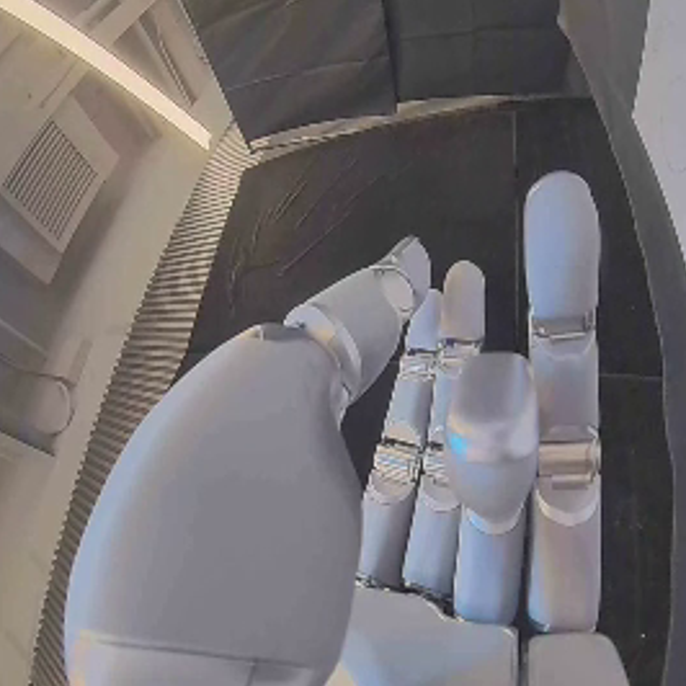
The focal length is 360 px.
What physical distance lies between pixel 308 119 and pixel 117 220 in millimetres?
1254

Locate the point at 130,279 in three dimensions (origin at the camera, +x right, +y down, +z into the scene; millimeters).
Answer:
(-997, -257, 1466)

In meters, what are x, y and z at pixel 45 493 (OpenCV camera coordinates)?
(-1.243, 0.474, 1.077)

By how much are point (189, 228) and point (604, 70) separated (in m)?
1.514

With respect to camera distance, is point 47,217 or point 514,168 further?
point 47,217

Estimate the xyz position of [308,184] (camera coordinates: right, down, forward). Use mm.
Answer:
(-121, -454, 1206)

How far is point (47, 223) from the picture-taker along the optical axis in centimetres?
141.3

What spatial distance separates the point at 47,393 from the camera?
131.9 centimetres

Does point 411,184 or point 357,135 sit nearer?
point 411,184

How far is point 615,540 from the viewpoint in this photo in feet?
1.557

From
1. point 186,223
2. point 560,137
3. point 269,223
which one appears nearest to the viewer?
point 560,137

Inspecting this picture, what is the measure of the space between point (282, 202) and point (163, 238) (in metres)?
0.683

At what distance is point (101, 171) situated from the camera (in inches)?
66.43

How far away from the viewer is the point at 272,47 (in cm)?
108.9

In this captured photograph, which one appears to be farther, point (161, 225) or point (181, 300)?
point (161, 225)

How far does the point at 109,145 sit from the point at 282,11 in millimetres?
1400

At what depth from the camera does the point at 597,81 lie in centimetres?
34.0

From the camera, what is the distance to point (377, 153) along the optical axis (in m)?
1.128

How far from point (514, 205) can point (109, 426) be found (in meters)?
1.418

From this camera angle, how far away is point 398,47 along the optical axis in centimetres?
102.2

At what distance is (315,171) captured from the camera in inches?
48.06

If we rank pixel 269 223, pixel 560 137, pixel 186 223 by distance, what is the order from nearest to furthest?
pixel 560 137
pixel 269 223
pixel 186 223

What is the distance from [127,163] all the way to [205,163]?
695mm
